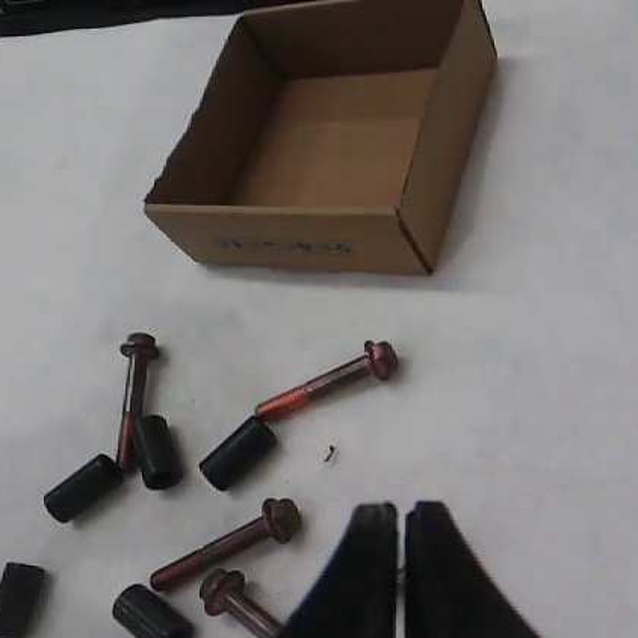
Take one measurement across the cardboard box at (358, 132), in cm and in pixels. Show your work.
Physical size ≈ 16.0 cm
Edge pixels: (190, 125), (472, 138)
Apparent size = √((472 − 190)² + (138 − 125)²) = 282 px
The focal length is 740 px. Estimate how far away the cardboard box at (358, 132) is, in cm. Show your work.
Distance from the camera = focal length × physical size / apparent size = 740 × 16.0 / 282 = 42.0 cm
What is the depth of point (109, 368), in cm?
40.9
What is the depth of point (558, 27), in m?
0.410
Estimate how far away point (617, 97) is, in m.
0.374
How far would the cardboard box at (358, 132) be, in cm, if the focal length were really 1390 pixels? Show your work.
Distance from the camera = focal length × physical size / apparent size = 1390 × 16.0 / 282 = 78.9 cm
